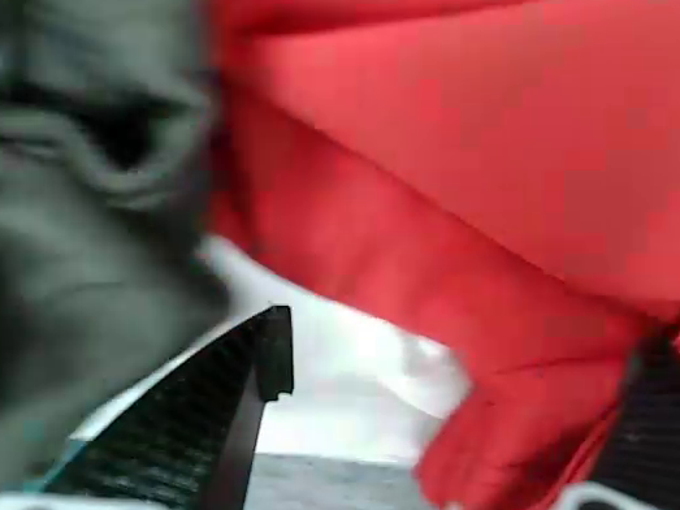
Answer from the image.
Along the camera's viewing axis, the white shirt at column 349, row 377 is 163 mm out.
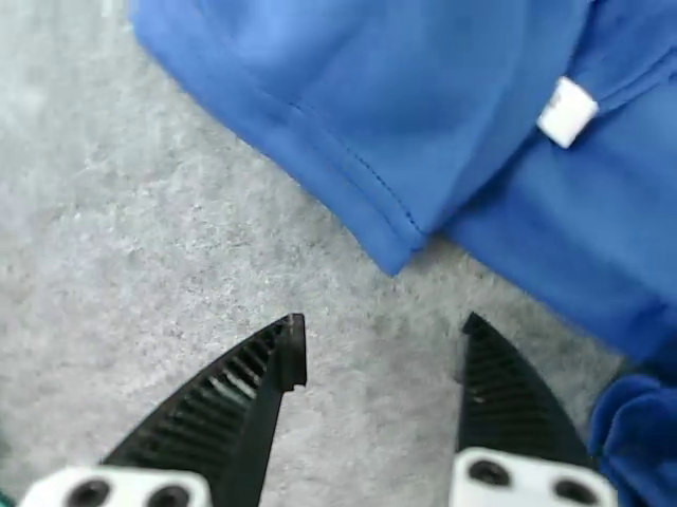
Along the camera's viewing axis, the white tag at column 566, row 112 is 127 mm out.
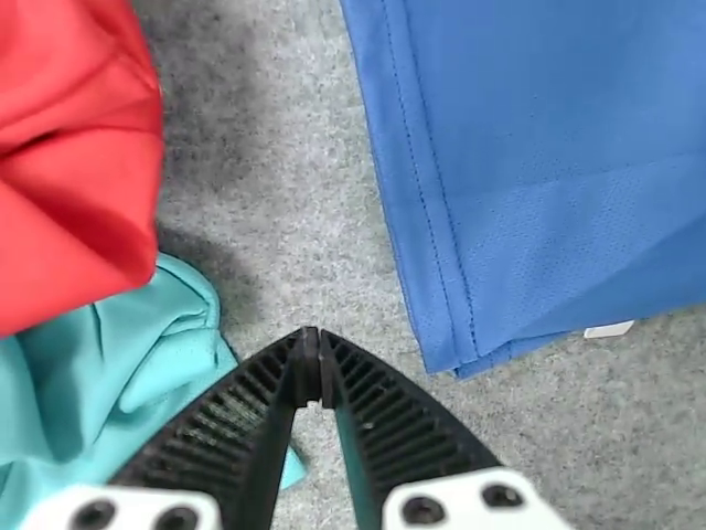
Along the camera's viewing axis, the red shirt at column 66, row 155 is 113 mm out.
